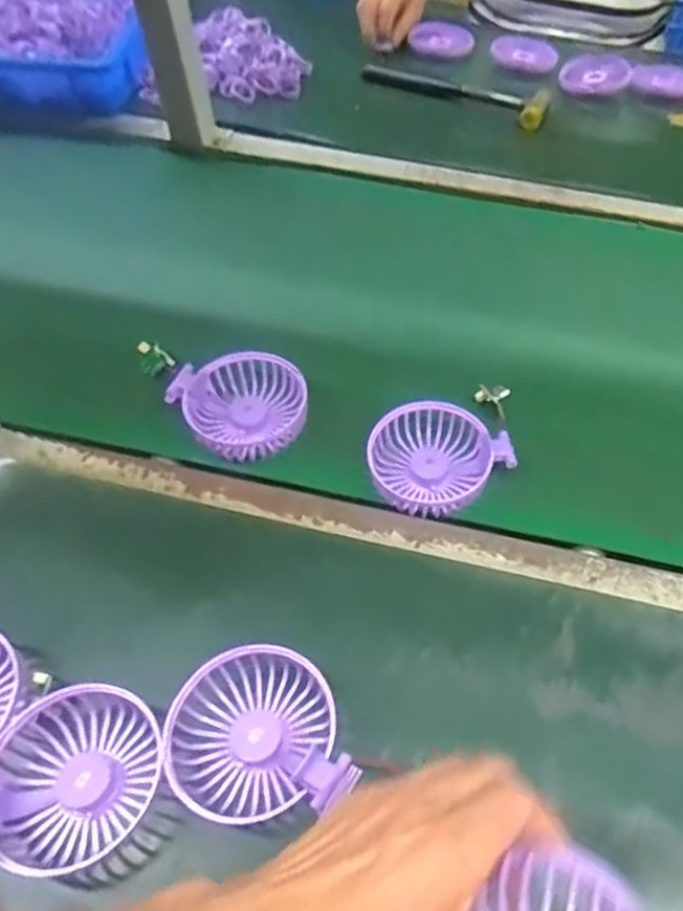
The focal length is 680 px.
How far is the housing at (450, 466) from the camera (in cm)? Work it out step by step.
Edges: (365, 459), (516, 459)
Actual size ≈ 11.1 cm
Apparent size = 516 − 365 = 151 px
Depth = focal length × actual size / apparent size = 680 × 11.1 / 151 = 50.0 cm
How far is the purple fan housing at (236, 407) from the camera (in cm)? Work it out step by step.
Edges: (164, 401), (307, 401)
Actual size ≈ 11.0 cm
Apparent size = 307 − 164 = 143 px
Depth = focal length × actual size / apparent size = 680 × 11.0 / 143 = 52.3 cm
